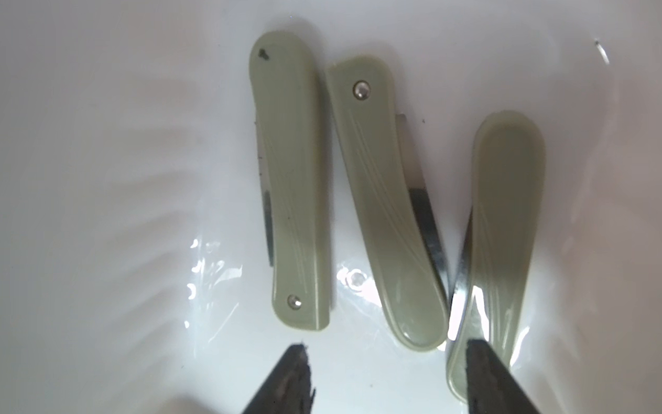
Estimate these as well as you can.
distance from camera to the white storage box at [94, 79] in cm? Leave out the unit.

9.9

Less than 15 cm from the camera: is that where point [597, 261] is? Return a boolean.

true

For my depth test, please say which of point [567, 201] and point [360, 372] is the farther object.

point [360, 372]

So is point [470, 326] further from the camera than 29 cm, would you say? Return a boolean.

false

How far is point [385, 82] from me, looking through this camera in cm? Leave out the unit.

11.3

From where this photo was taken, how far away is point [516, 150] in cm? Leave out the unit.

10.8

